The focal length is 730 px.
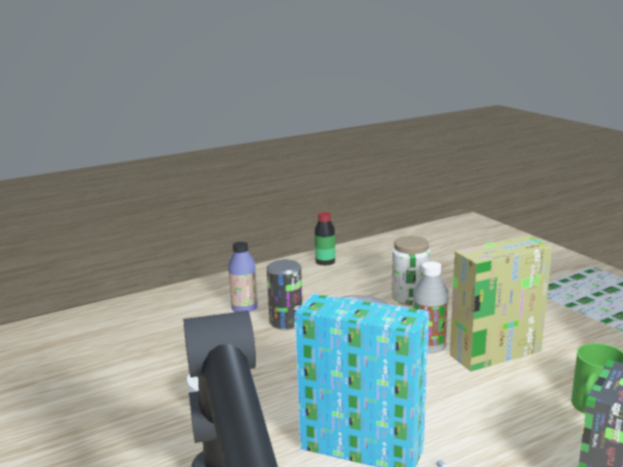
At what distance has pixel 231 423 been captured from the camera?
2.275ft

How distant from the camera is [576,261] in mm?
1644

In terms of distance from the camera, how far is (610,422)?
841 millimetres

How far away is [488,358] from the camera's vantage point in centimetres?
122.3

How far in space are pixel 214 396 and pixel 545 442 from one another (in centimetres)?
54.9

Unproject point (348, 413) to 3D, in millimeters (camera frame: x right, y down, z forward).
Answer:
(51, 243, 980)

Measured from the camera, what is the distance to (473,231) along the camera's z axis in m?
1.842

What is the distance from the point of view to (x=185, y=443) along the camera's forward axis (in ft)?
3.474

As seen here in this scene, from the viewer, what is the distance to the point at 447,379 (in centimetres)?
119.8

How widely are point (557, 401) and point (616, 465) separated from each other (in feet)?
0.900

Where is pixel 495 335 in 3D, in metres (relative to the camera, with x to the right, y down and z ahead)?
(0.309, 0.171, 1.213)

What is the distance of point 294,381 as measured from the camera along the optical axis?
1207 mm

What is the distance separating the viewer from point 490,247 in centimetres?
120.8

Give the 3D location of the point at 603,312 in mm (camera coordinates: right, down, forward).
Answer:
(568, 155, 1404)

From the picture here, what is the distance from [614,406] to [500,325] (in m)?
0.382

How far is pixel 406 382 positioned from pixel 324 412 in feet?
0.446
